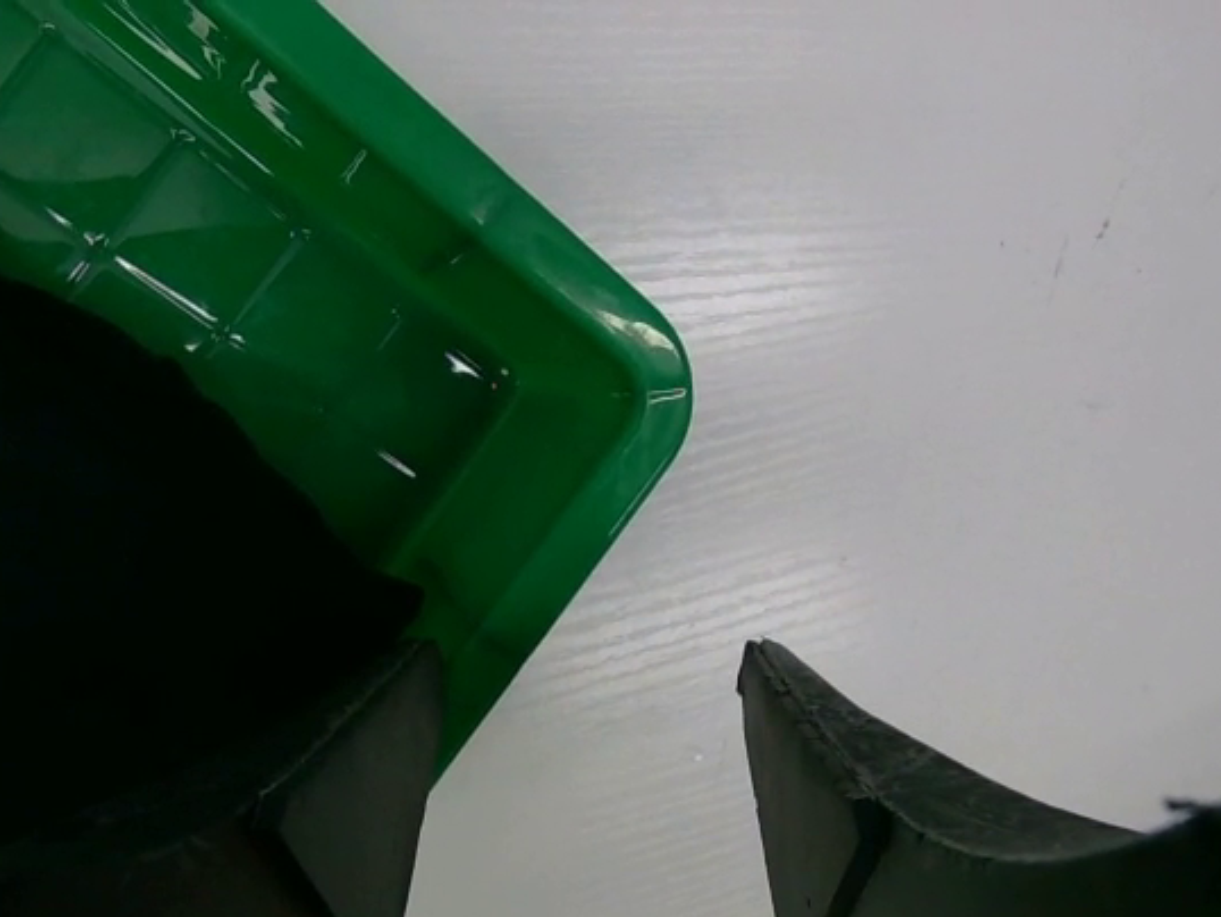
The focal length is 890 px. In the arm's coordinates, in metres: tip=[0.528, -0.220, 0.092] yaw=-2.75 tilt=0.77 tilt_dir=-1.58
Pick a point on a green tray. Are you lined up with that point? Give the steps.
Green tray: at (207, 171)
Going straight down, the gripper lands at: (498, 574)
Error right in the image ≈ -0.056 m
Error up in the image ≈ 0.086 m
Image right, in the arm's axes = (cos(yaw), sin(yaw)) = (cos(-2.75), sin(-2.75)) = (-0.924, -0.382)
Image up, in the arm's axes = (-sin(yaw), cos(yaw)) = (0.382, -0.924)
Move = error right × image right + error up × image up = -0.056 × (-0.924, -0.382) + 0.086 × (0.382, -0.924) = (0.085, -0.058) m
Goal = tip + move = (0.528, -0.220) + (0.085, -0.058) = (0.613, -0.278) m
Length of the move = √(0.085² + (-0.058)²) = 0.103 m
Lined up (within 0.02 m)? 0.103 ≥ 0.02, so no
